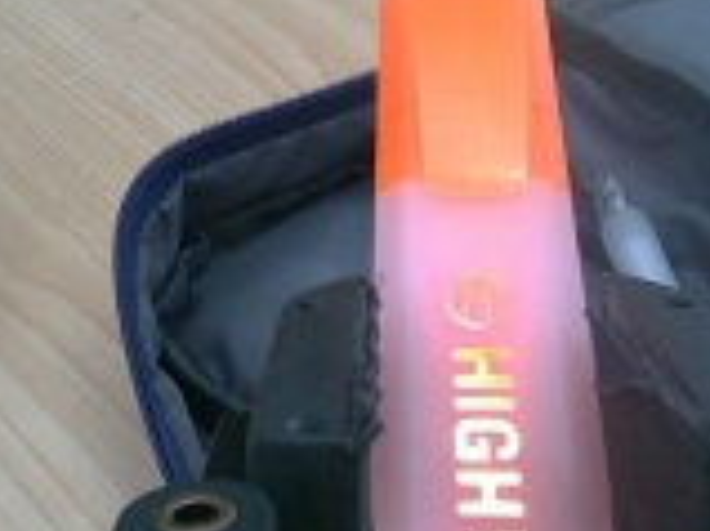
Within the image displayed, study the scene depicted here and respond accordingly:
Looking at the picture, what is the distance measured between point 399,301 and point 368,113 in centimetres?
14.3

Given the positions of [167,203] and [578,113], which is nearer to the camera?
[167,203]

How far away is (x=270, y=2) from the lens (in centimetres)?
32.9

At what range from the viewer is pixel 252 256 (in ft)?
0.755

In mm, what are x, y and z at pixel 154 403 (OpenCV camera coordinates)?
(-34, 24, 168)

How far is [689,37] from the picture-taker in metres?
0.246

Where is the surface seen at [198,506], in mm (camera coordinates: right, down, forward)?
(-11, 18, 71)

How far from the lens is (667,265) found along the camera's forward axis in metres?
0.206

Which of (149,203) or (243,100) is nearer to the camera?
(149,203)

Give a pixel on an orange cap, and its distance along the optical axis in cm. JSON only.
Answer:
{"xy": [466, 87], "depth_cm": 12.2}

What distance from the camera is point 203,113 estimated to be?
0.953 ft

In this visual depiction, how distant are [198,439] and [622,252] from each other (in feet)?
0.321

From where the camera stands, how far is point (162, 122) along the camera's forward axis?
0.947 feet

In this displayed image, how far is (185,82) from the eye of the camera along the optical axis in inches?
11.86

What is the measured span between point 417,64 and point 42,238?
0.163 metres

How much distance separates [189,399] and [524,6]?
105mm

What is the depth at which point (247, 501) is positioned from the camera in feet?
0.232

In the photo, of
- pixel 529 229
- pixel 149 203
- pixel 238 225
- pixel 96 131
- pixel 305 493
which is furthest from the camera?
pixel 96 131
